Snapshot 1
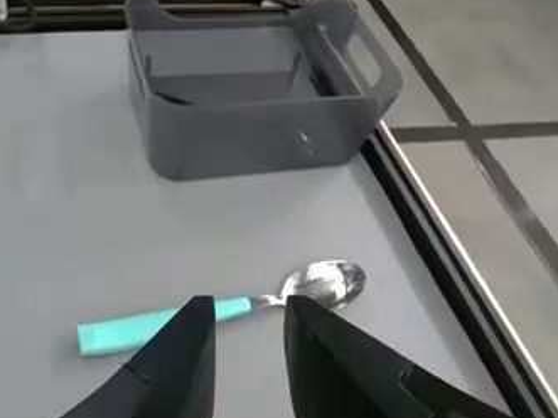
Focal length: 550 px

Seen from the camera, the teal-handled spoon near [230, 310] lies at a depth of 0.346 metres.
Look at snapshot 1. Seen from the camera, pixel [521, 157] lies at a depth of 1.933 metres.
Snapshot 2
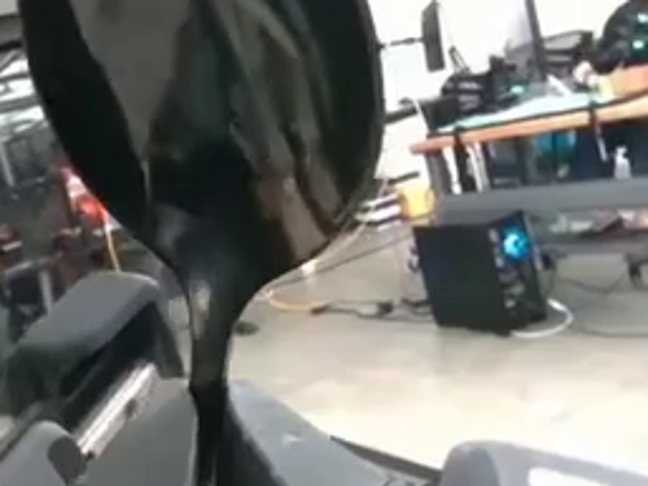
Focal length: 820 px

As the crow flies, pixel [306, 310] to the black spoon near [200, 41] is 4.388 metres.
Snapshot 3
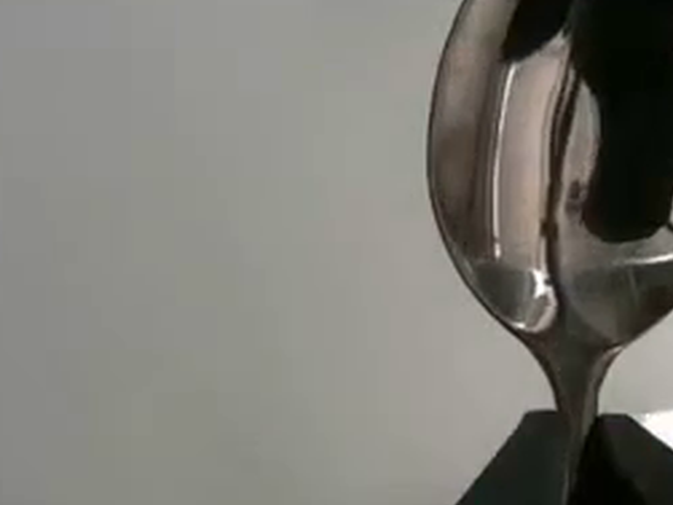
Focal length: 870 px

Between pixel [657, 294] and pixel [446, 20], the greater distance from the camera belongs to pixel [446, 20].
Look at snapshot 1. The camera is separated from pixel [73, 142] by 0.413 metres.
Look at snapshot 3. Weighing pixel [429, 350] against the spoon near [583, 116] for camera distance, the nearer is the spoon near [583, 116].
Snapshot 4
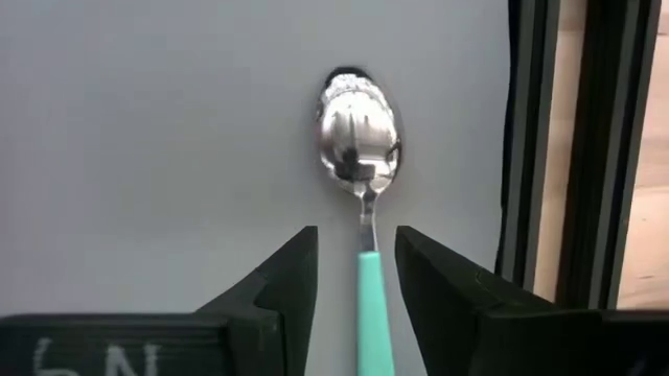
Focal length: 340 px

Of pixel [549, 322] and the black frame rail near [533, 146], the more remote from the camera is the black frame rail near [533, 146].
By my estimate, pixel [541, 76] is 0.167 metres from the camera.
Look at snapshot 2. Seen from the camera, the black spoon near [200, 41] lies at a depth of 0.110 metres.
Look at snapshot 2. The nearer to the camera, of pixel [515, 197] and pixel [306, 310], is pixel [515, 197].
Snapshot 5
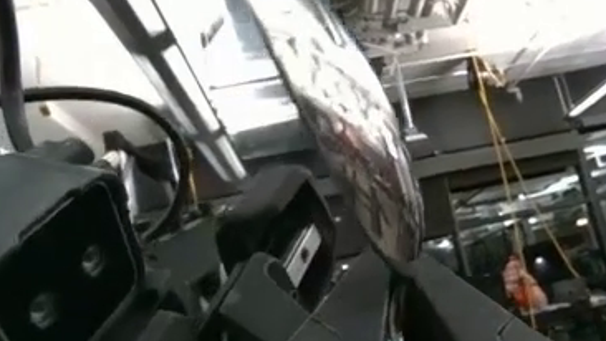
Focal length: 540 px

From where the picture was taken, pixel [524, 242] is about 4.558 metres away.
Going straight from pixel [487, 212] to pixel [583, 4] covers 1.871 metres.
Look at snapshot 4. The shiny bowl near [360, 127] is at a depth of 0.157 metres.
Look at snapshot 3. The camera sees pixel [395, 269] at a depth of 0.284 metres.
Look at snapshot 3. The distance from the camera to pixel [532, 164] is 0.101 metres.
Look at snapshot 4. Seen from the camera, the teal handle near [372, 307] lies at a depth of 0.168 metres.
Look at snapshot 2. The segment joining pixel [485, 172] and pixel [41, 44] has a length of 3.958 metres.
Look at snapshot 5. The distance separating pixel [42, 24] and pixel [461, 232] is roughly 3.493 metres.
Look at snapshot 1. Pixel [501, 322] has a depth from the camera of 0.390 metres.
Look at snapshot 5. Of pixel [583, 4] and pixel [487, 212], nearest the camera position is pixel [583, 4].
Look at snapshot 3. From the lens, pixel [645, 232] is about 0.097 metres away.
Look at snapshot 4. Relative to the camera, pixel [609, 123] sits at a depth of 0.177 metres.
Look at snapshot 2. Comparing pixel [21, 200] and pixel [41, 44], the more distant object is pixel [21, 200].
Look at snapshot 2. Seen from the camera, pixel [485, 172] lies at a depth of 3.995 metres.
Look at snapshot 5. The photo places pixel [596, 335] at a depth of 4.037 metres.
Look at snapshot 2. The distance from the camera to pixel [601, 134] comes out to 3.310 metres.
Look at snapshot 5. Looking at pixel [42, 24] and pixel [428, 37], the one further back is pixel [428, 37].
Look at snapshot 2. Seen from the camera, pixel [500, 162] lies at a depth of 3.987 metres.
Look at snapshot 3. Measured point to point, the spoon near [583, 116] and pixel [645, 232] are 0.015 metres apart.
